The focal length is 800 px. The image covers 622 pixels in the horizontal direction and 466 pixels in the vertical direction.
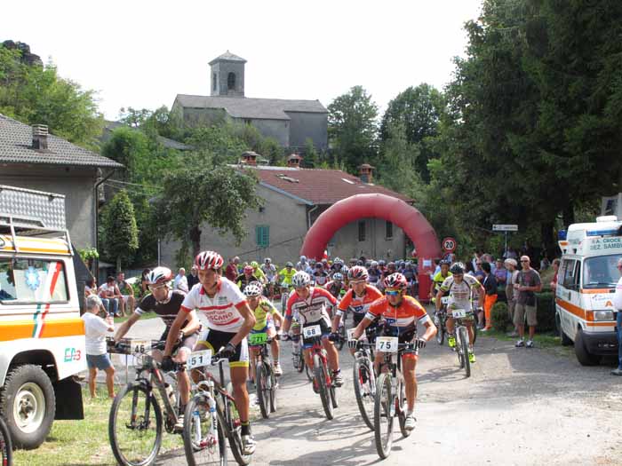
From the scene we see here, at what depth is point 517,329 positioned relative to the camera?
17.7 metres

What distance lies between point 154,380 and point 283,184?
4865cm

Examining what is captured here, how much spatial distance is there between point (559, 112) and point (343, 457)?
16.8 m

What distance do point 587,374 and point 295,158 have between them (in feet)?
213

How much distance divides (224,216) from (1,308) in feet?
123

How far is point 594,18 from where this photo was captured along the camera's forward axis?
2164 centimetres

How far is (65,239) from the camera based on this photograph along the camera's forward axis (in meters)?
9.95

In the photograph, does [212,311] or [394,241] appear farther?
[394,241]

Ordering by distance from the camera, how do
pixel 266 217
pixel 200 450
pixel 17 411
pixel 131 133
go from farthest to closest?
pixel 131 133, pixel 266 217, pixel 17 411, pixel 200 450

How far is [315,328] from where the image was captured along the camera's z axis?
10922 millimetres

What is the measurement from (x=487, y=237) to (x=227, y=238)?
2149cm

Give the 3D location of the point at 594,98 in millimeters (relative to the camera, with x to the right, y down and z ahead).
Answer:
(7681, -3630, 21594)

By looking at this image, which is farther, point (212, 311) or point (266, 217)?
point (266, 217)

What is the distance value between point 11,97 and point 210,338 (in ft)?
194

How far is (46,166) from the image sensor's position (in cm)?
3578

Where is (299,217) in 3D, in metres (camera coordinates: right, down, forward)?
(-0.74, -1.01, 53.25)

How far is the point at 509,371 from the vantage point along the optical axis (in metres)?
14.1

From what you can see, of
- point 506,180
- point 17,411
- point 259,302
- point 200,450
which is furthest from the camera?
point 506,180

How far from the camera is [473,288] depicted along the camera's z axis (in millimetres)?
15148

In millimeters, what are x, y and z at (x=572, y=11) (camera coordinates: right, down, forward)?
(7198, -6111, 21953)

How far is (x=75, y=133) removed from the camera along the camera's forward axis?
62.8m

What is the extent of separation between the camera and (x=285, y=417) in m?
10.6

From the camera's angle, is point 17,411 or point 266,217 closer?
point 17,411
